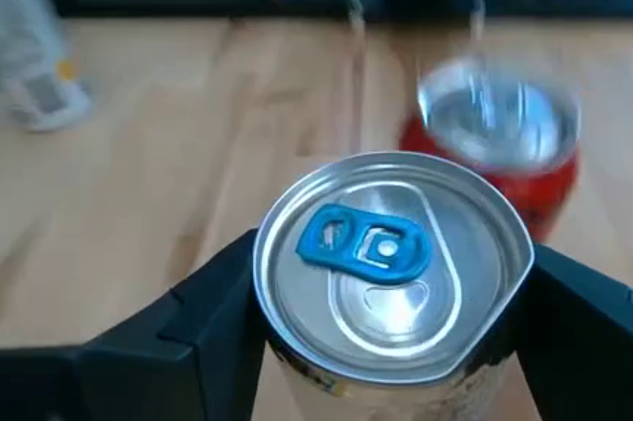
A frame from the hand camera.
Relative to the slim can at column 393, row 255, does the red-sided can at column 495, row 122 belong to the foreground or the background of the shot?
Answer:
the background
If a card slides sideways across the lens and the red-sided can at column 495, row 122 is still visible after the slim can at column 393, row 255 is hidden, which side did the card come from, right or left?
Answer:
left
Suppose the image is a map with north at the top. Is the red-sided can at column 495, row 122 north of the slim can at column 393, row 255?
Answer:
yes
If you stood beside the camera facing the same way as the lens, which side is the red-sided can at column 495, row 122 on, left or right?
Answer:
right
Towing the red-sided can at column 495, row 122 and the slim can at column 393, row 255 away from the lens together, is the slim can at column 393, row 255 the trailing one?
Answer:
yes
